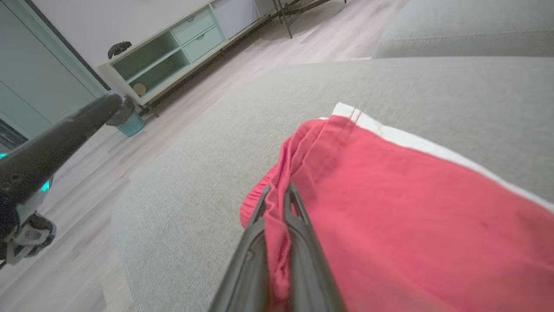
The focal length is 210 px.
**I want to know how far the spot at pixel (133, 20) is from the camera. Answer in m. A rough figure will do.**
1.95 m

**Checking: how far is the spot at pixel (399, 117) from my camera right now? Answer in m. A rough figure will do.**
0.22 m

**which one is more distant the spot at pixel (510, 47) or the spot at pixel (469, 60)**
the spot at pixel (510, 47)

